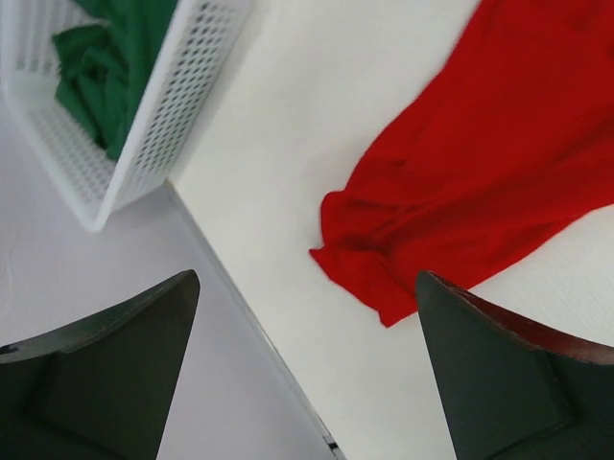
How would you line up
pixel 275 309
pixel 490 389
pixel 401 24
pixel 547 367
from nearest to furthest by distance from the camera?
pixel 547 367
pixel 490 389
pixel 401 24
pixel 275 309

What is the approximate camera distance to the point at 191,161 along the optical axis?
472 mm

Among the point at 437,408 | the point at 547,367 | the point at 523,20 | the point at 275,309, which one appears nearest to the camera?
the point at 547,367

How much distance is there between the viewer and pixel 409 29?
0.959 feet

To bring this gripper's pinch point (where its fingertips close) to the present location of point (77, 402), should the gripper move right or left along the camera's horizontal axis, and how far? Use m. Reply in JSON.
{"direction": "left", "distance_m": 0.043}

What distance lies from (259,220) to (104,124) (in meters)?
0.23

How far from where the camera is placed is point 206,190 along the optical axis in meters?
0.47

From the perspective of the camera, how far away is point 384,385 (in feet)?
1.28

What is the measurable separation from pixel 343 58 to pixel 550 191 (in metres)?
0.20

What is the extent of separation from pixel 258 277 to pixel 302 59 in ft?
0.81

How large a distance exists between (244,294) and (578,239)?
0.35m

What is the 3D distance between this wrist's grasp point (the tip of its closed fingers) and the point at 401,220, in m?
0.18

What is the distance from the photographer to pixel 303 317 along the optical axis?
43.0 cm

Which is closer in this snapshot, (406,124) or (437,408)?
(406,124)

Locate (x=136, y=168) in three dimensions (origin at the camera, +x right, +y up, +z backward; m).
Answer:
(-0.184, 0.073, -0.400)

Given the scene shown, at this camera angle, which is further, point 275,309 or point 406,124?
point 275,309

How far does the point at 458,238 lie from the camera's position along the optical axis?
0.28m

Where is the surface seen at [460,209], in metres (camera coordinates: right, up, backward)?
(0.110, 0.019, -0.274)

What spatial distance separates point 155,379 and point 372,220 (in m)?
0.25

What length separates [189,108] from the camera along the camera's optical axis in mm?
406

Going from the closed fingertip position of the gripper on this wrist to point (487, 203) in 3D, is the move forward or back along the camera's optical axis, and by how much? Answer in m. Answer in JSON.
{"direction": "forward", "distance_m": 0.110}

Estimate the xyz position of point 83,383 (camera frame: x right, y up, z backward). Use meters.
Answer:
(-0.045, -0.029, -0.074)

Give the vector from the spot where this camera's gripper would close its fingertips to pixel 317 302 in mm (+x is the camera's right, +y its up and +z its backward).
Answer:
(11, -56, -264)

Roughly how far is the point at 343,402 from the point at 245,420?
14.1 centimetres

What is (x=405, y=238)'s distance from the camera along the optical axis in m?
0.31

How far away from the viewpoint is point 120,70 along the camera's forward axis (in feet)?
1.39

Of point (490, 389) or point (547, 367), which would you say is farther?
point (490, 389)
